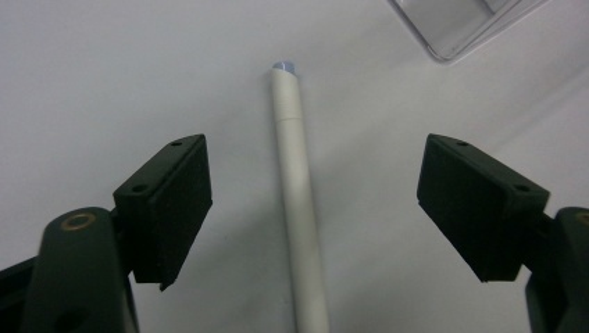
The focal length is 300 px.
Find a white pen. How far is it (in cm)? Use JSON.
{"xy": [306, 269], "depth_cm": 12.8}
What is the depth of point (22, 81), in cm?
14.5
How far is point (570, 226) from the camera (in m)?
0.063
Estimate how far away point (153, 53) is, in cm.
15.1
